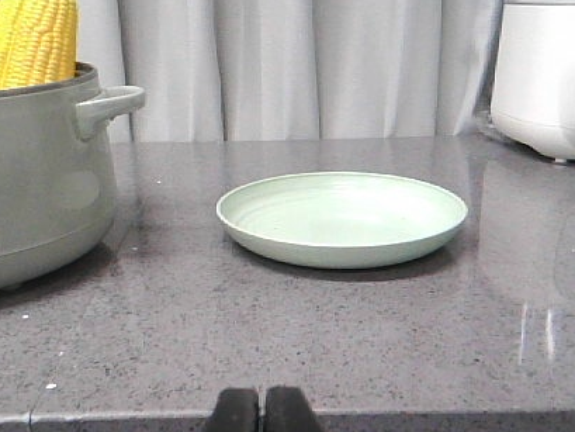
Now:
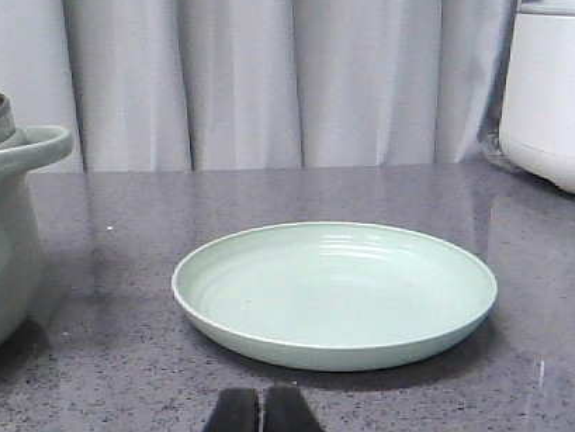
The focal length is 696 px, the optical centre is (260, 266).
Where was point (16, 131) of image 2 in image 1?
[102, 90]
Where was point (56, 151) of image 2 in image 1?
[135, 103]
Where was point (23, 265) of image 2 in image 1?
[107, 190]
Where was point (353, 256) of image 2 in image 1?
[359, 198]
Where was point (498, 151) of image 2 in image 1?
[490, 124]
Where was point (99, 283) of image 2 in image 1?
[155, 218]
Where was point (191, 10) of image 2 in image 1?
[226, 3]
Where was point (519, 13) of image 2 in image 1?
[506, 4]
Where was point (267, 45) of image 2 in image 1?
[290, 33]
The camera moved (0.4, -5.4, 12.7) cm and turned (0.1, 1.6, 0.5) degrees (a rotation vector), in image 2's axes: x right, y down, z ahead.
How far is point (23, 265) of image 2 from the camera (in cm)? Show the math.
Match in image 1: (107, 190)
Lens distortion: small
Without the rotation = (107, 190) rotated by (-0.1, -1.6, -0.5) degrees = (86, 192)
Disparity in y = 192 - 265 = -73 px
Pixels from centre = 192 - 266 = -74 px
Depth = (focal length * move down - pixels from centre * move ahead) / disparity = (696 * (-5.4) - (-74) * 12.7) / (-73) = (-3758.4 - (-939.8)) / (-73) = -2818.6 / (-73) = 38.6 cm
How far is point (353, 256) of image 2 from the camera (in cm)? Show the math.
Match in image 1: (359, 198)
Lens distortion: small
Without the rotation = (359, 198) rotated by (-0.1, -1.6, -0.5) degrees = (339, 199)
Disparity in y = 199 - 256 = -57 px
Pixels from centre = 199 - 266 = -67 px
Depth = (focal length * move down - pixels from centre * move ahead) / disparity = (696 * (-5.4) - (-67) * 12.7) / (-57) = (-3758.4 - (-850.9)) / (-57) = -2907.5 / (-57) = 51.0 cm
